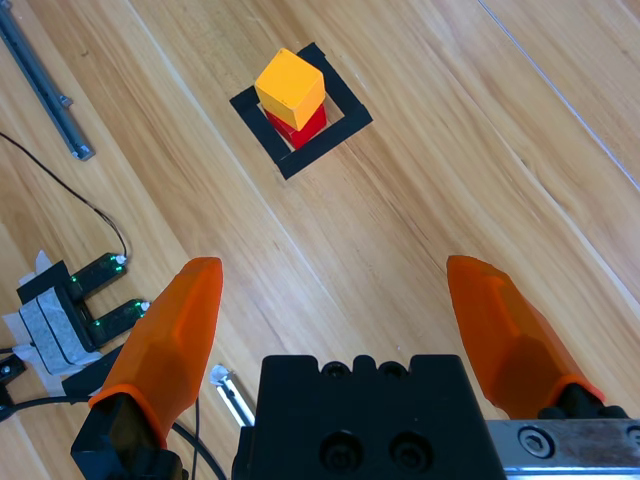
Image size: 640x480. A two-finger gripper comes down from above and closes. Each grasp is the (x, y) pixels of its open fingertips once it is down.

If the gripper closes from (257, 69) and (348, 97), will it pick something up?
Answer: Yes

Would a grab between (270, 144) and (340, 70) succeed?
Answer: Yes

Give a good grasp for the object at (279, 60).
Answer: [[260, 70], [327, 126]]

